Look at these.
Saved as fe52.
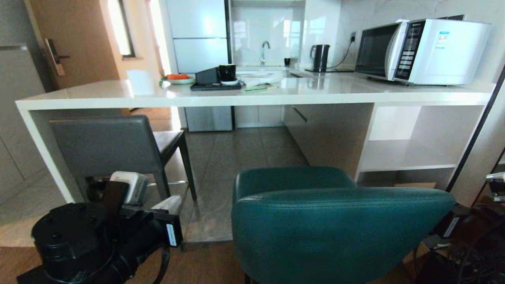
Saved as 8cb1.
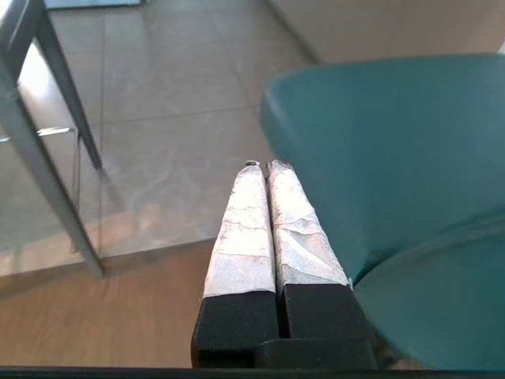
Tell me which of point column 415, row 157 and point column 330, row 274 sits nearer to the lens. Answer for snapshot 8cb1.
Comparing how far point column 415, row 157 and point column 330, row 274 are from the camera, the nearer is point column 330, row 274.
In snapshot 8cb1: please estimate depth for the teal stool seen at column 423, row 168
The teal stool seen at column 423, row 168 lies at roughly 347 mm from the camera.
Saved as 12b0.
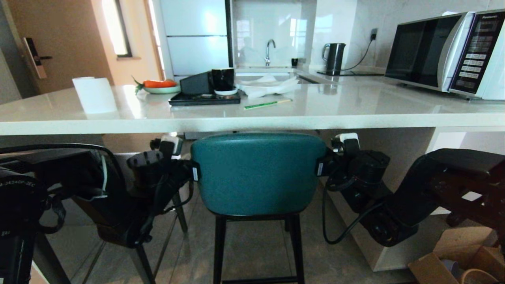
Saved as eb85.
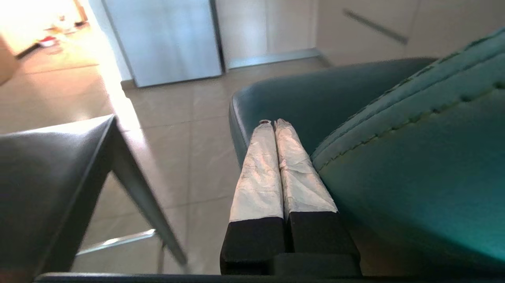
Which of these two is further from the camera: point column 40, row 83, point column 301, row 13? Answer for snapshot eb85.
Comparing point column 301, row 13 and point column 40, row 83, the more distant object is point column 40, row 83.
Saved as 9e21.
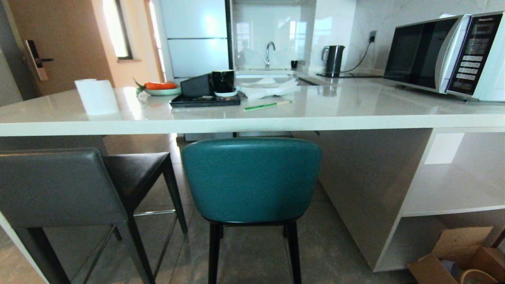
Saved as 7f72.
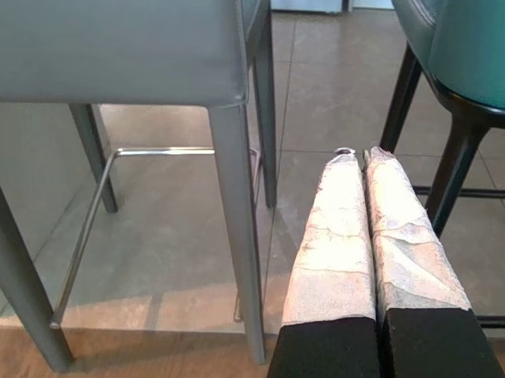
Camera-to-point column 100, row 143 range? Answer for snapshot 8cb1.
The distance between the lens and point column 100, row 143 is 1250 mm.
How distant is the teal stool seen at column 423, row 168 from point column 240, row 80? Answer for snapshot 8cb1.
Between point column 240, row 80 and the teal stool seen at column 423, row 168, the distance is 1385 mm.
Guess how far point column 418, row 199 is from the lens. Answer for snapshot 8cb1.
The camera sees point column 418, row 199 at a depth of 321 mm.
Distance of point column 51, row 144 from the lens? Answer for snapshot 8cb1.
The distance from the camera to point column 51, row 144 is 1220 mm.
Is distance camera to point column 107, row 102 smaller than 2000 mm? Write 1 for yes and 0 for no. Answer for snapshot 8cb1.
1
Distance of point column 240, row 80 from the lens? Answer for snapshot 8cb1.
Along the camera's viewing axis, point column 240, row 80 is 1620 mm out.
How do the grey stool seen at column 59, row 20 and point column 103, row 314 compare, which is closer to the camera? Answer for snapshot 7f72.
Looking at the grey stool seen at column 59, row 20 and point column 103, row 314, the camera sits closer to the grey stool seen at column 59, row 20.
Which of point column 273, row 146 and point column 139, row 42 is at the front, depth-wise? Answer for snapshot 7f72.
Comparing how far point column 273, row 146 and point column 139, row 42 are from the camera, the nearer is point column 139, row 42.
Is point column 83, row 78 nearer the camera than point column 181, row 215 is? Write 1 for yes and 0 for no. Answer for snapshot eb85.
0
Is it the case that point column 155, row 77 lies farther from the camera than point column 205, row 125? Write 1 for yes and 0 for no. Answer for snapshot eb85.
1
